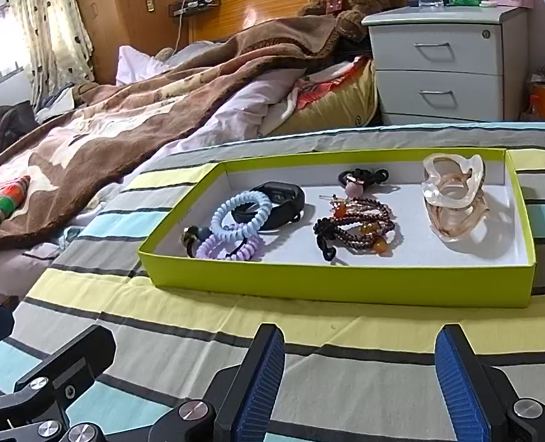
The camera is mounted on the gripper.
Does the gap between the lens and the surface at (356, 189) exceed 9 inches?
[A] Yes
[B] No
A
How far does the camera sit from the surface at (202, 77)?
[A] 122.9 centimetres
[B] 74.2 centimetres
A
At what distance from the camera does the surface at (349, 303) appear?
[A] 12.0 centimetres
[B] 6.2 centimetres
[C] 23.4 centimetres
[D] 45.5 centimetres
C
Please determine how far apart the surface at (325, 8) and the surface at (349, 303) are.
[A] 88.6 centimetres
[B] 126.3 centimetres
B
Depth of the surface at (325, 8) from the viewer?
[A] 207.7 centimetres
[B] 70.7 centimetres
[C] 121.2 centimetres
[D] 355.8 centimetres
C
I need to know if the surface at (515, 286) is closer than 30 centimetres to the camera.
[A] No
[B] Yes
B
